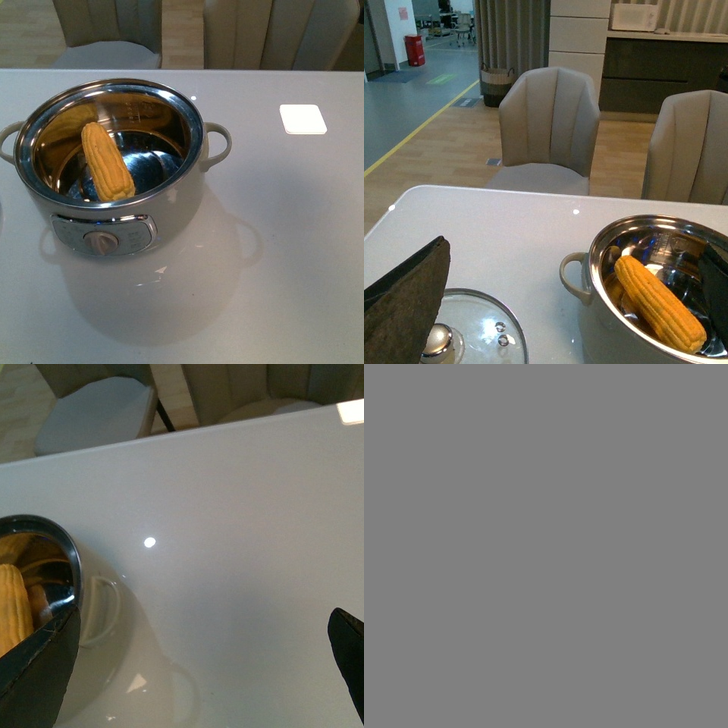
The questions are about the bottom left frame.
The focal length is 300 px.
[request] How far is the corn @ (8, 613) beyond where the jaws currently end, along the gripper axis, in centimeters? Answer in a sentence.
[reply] The gripper's remaining advance to be level with the corn @ (8, 613) is 20.0 cm.
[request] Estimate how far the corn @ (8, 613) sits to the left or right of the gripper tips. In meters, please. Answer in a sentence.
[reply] The sideways correction needed to align the end effector with the corn @ (8, 613) is 0.216 m to the left.
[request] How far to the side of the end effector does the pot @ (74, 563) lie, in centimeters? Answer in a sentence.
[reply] Lining my fingers up with the pot @ (74, 563) takes a sideways move of 12.0 cm to the left.
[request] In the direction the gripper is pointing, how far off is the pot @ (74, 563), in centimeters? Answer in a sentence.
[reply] Ignoring sideways offset, the pot @ (74, 563) is ahead of the fingertips along the approach axis by 19.5 cm.
